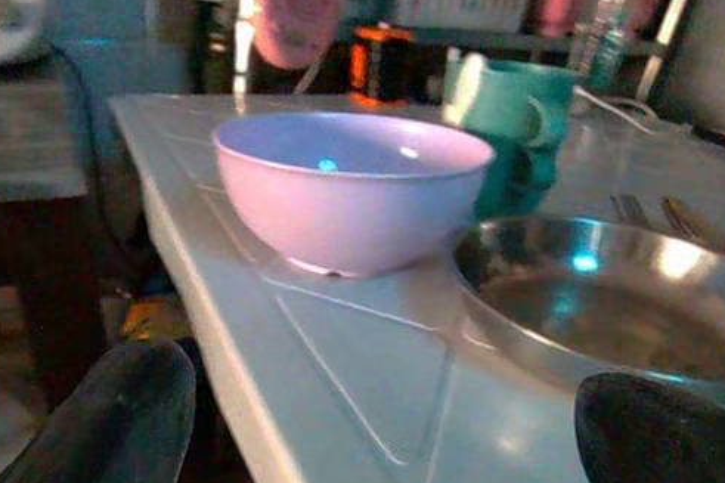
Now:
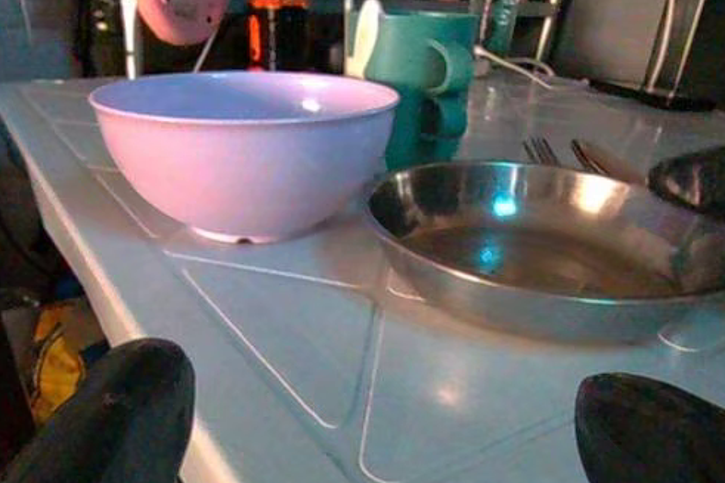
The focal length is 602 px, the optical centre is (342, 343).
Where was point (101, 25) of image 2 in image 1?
[215, 46]
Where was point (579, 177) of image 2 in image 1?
[664, 242]
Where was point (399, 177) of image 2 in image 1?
[484, 227]
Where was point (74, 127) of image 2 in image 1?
[186, 144]
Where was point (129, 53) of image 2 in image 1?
[238, 74]
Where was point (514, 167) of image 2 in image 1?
[598, 226]
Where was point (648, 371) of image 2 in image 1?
hidden
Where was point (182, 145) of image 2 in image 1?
[290, 187]
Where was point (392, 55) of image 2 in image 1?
[490, 106]
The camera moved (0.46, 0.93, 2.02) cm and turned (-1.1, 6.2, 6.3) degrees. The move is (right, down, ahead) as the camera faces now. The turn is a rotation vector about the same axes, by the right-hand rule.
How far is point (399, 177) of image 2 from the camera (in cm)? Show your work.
In image 1: (484, 227)
Lens distortion: small
With the camera's turn undone = (484, 227) rotated by (1.1, -6.2, -6.3) degrees = (403, 206)
Disparity in y = 206 - 177 = 29 px
Pixels from centre = 206 - 343 = -137 px
Depth = (focal length * move down - pixels from centre * move ahead) / disparity = (602 * 0.93 - (-137) * 2.02) / 29 = (559.86 - (-276.74)) / 29 = 836.6 / 29 = 28.8 cm
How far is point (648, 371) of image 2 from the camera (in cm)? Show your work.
In image 1: hidden, so can't triangulate
Depth ≈ 20.8 cm
